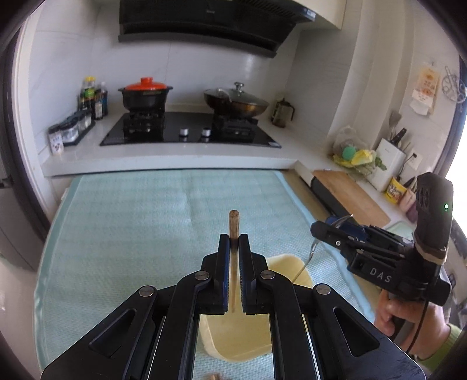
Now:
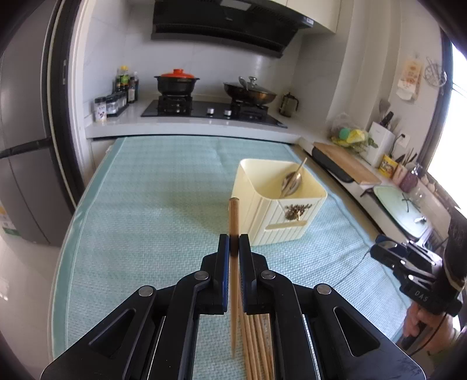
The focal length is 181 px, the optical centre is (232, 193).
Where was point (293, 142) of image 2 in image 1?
[287, 167]
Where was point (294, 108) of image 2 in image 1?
[289, 117]
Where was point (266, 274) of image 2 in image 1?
on the gripper
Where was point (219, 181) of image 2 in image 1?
[185, 254]
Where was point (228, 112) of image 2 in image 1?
[207, 133]
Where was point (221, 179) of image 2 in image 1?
[188, 252]
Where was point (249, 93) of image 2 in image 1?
[234, 106]
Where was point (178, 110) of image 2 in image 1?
[148, 129]
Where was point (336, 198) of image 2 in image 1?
[338, 256]
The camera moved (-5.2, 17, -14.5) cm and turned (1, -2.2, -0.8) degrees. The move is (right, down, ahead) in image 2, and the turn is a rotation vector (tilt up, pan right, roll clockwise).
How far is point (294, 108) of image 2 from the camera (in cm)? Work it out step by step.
Same point in image 1: (289, 117)
Lens distortion: too large to triangulate
Estimated depth: about 117.2 cm
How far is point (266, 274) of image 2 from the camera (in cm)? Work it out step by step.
Same point in image 1: it moves with the camera, so can't triangulate
Estimated depth: about 7.6 cm
